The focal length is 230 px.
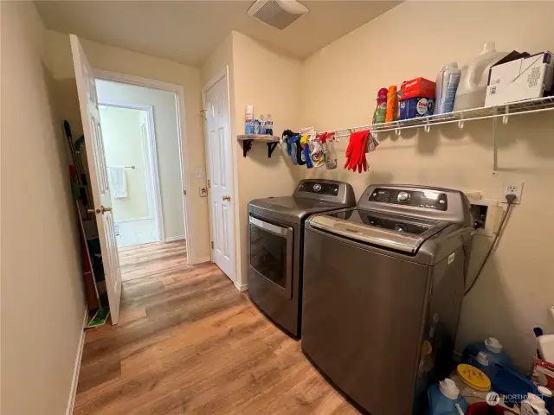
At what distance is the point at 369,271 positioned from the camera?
101 centimetres

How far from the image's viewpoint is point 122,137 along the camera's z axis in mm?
4641

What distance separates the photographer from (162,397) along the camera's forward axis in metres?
1.25

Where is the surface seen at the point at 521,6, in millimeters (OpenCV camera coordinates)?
(1195, -984, 1125)

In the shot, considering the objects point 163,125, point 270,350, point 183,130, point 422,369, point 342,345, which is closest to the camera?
point 422,369

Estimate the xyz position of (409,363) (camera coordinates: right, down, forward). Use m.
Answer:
(0.53, 0.63, 0.93)

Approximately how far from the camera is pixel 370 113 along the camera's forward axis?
1.80 meters

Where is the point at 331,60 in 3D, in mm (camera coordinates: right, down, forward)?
(489, -1325, 2078)

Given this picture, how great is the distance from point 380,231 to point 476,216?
74 cm

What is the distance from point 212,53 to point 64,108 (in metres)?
1.41

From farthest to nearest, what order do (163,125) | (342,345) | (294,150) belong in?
(163,125)
(294,150)
(342,345)

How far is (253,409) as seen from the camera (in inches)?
46.9

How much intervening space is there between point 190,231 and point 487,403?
9.04ft

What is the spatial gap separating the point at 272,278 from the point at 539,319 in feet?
4.92

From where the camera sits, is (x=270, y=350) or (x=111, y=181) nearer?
(x=270, y=350)

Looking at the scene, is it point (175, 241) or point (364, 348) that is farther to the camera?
point (175, 241)

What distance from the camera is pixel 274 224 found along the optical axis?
1.66 meters

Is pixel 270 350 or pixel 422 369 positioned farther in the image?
pixel 270 350

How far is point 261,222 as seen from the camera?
1.80m

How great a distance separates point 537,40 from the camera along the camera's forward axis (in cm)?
110

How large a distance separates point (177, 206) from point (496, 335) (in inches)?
156

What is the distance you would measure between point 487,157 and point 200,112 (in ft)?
8.63

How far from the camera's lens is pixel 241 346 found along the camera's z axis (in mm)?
1603
